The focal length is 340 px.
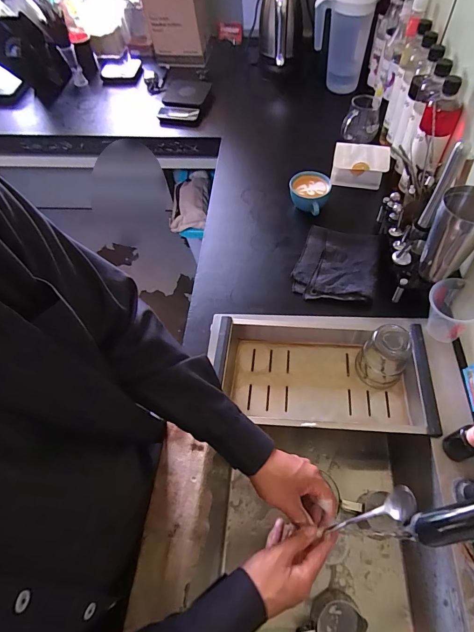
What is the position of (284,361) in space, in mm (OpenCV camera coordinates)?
(101, 90, 668)

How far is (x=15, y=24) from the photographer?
1.063 meters

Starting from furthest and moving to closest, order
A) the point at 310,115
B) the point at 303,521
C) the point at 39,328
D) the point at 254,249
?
the point at 310,115 → the point at 254,249 → the point at 303,521 → the point at 39,328

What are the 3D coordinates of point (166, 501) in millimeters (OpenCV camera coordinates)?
(-96, 269, 519)

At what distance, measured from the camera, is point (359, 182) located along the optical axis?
0.833m

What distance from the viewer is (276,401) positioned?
62.3 centimetres

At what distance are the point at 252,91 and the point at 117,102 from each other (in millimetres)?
470

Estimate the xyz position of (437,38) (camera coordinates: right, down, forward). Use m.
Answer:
(0.418, -0.575, 0.648)

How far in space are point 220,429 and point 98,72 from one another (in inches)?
52.86

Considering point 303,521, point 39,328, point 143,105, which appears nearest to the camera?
point 39,328

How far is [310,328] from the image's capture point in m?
0.641

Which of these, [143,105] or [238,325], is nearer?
[238,325]

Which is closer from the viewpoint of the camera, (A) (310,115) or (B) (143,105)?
(A) (310,115)

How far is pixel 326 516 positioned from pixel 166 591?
0.734ft

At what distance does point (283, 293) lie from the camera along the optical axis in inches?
27.49

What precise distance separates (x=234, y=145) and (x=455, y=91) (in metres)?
0.578

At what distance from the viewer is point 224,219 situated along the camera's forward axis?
2.687 feet

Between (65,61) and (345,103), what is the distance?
908 mm

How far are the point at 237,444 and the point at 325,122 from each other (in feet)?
3.369

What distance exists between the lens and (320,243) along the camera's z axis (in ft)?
2.415

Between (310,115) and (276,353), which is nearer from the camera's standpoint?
(276,353)

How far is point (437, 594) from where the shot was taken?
1.553ft

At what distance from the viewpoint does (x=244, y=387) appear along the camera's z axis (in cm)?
64.8
